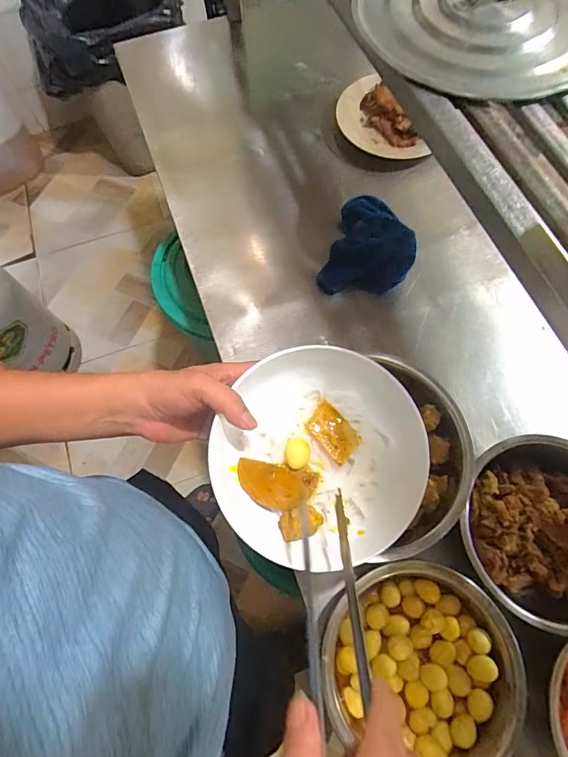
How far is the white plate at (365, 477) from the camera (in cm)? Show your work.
Opposite edges: (318, 344), (318, 574)
True size: about 21.4 cm
Size in pixels = 574 - 344 = 230 px
Focal length: about 430 px
Depth = focal length * true size / size in pixels = 430 * 21.4 / 230 = 40.0 cm
